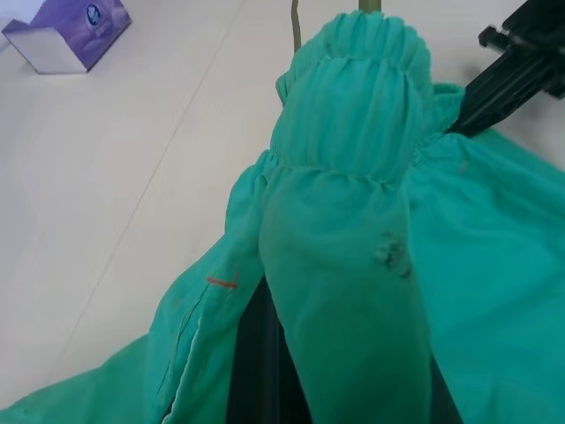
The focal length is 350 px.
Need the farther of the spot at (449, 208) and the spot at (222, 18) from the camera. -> spot at (222, 18)
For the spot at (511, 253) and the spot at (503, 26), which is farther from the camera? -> spot at (503, 26)
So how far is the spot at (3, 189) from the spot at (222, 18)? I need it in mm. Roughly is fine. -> 318
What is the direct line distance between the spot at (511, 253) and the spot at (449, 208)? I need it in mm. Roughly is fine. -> 38
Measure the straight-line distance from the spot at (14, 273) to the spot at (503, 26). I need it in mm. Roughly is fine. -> 393
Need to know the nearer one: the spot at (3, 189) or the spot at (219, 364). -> spot at (219, 364)
